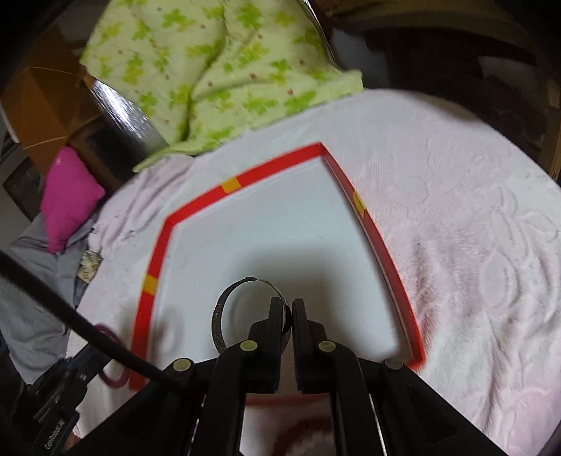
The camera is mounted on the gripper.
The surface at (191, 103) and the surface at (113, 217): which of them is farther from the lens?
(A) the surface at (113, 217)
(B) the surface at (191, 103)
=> B
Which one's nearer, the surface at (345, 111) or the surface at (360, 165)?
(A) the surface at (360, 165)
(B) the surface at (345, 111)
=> A
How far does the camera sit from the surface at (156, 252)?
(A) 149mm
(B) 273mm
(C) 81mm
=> B
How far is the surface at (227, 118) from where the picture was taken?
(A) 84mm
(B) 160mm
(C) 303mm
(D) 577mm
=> D
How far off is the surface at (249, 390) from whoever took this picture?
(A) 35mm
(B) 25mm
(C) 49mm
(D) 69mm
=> D
